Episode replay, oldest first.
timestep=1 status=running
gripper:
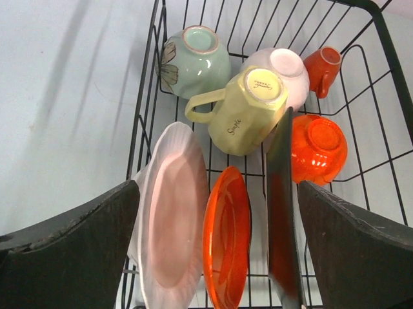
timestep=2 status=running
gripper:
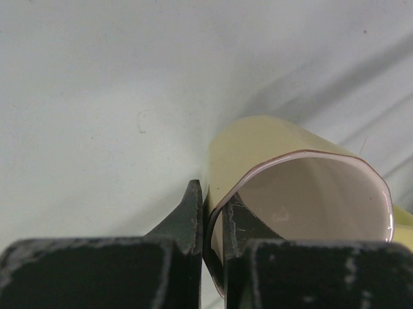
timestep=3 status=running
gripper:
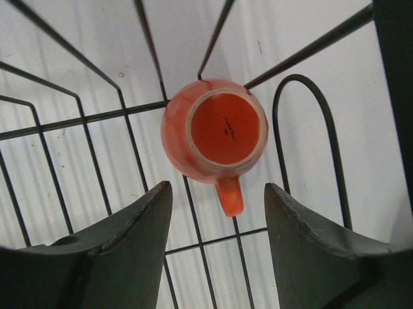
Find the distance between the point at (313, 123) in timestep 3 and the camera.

22 centimeters

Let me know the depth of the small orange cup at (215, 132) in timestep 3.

13 centimeters

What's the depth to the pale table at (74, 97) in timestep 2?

20 centimeters

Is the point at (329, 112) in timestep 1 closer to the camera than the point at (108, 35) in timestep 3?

no

